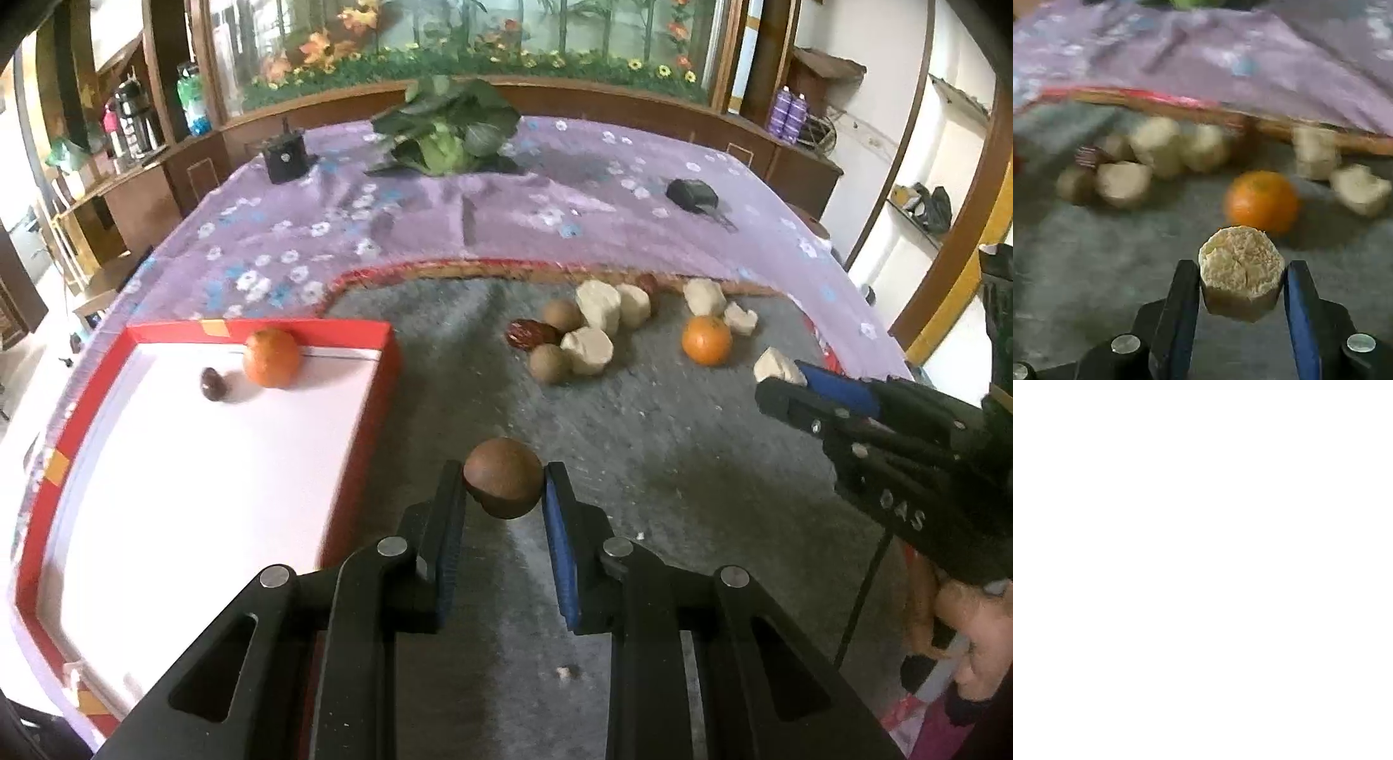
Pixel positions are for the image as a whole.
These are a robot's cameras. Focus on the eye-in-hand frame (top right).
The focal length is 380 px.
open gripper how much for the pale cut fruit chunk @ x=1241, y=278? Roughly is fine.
About 27 millimeters.
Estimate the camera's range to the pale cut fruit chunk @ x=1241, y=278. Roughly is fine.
About 114 millimeters.
